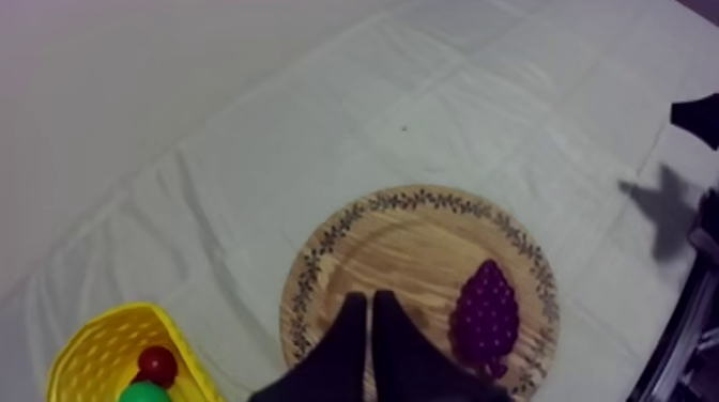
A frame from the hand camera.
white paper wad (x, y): White paper wad not found.
